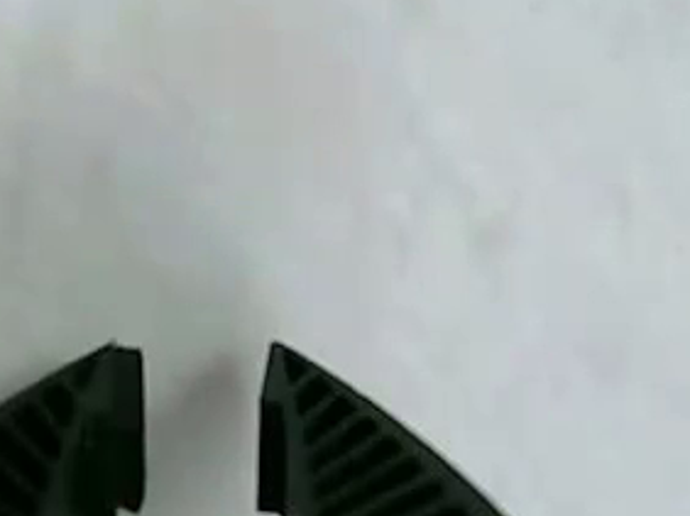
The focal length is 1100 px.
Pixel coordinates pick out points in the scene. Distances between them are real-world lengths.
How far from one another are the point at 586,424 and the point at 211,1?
66 millimetres

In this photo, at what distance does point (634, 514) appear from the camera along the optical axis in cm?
13.5

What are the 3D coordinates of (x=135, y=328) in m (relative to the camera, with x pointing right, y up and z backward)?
(-0.025, -0.009, -0.130)

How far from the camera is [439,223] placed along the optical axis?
131 millimetres

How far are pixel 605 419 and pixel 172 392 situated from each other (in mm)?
50

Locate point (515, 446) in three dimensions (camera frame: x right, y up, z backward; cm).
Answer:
(2.0, -2.2, -13.4)

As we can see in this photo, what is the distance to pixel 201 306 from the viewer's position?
130 millimetres

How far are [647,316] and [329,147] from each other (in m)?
0.04

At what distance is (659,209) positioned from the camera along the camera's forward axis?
132 millimetres

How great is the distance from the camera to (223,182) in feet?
0.42

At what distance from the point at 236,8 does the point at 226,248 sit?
0.03 m

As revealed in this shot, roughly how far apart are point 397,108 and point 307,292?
0.94 inches

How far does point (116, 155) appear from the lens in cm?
12.8

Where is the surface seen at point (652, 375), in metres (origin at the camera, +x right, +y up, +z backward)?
(0.035, -0.013, -0.134)

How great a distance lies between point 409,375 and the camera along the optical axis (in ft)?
0.43

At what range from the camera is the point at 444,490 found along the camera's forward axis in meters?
0.10

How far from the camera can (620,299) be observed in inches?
5.22
